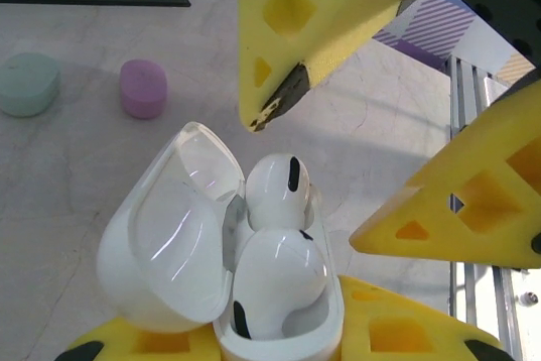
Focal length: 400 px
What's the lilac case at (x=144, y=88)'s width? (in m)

0.039

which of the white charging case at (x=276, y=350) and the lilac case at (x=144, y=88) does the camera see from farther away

lilac case

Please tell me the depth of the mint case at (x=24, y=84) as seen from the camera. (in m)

0.307

